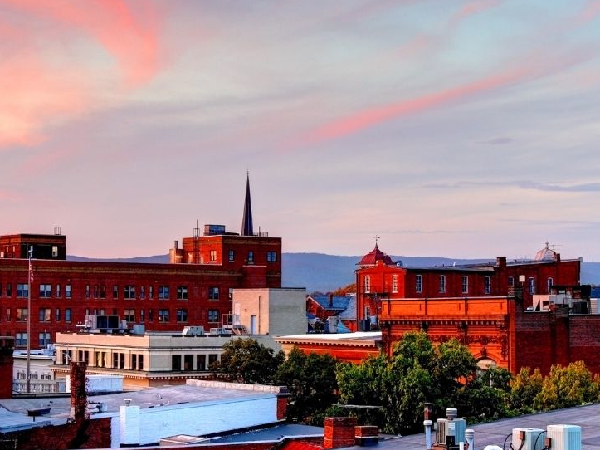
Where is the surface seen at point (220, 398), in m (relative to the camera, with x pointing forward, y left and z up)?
(59.18, 3.93, -8.49)

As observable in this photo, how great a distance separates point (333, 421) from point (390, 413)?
35024mm

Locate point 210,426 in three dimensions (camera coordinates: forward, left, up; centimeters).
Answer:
(5697, 425, -946)

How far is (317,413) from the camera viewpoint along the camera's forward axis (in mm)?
80692

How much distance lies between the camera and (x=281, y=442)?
50168 mm

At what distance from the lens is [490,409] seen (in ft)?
242

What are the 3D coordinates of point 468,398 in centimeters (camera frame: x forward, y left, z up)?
(7334, -998, -1036)

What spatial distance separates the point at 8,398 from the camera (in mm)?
63534

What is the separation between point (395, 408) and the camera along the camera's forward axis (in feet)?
242

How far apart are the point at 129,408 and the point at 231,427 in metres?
6.87

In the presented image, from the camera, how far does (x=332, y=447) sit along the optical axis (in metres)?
40.2

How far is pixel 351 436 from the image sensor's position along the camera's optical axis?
40770mm

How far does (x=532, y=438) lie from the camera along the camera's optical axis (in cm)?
3378

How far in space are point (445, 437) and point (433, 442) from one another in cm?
68

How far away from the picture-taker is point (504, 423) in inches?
1690
